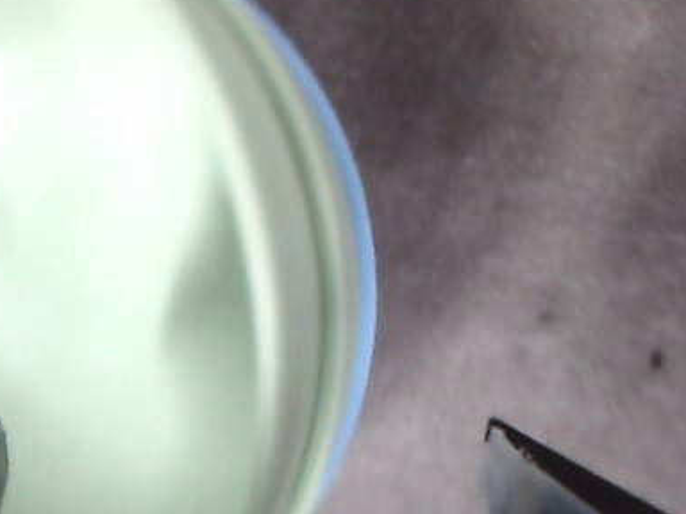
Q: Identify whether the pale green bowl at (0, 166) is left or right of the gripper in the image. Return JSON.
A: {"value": "left"}
